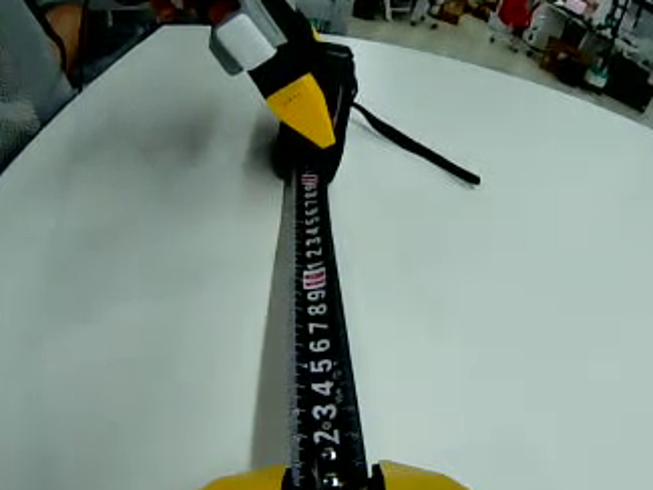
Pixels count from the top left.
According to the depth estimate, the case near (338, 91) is 26.9cm from the camera.
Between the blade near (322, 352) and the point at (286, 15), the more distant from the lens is the point at (286, 15).
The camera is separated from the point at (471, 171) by 35.4cm.
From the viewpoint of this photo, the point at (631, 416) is 18.8cm away.
